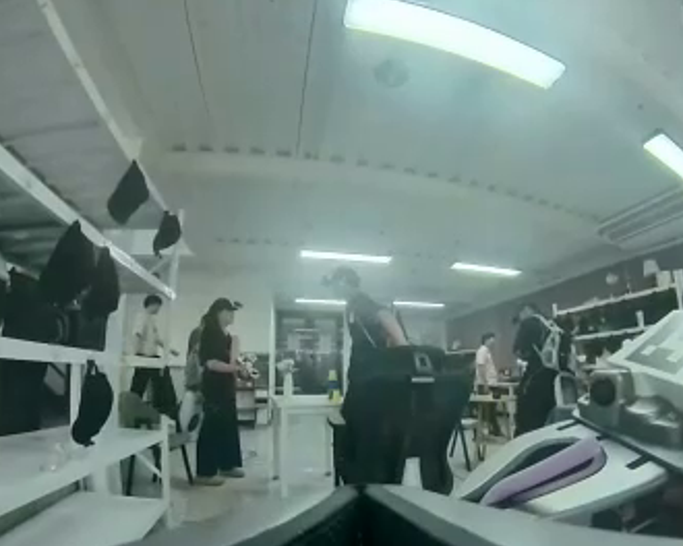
Depth order question: does point (410, 300) come after point (530, 193) going away from the camera? yep
In this picture, how far from the camera is point (636, 263)? Round it. Point (636, 263) appears at a camera distance of 3.1 m.
If I'm looking through this camera, how far away is point (456, 280)? Round it. Point (456, 280) lies at roughly 4.9 m from the camera.
please estimate depth for point (460, 191)
Round it. Point (460, 191) appears at a camera distance of 3.1 m.
Point (421, 391) and point (456, 162): which of them is farther from the lens? Of the two, point (421, 391) and point (456, 162), the farther is point (456, 162).
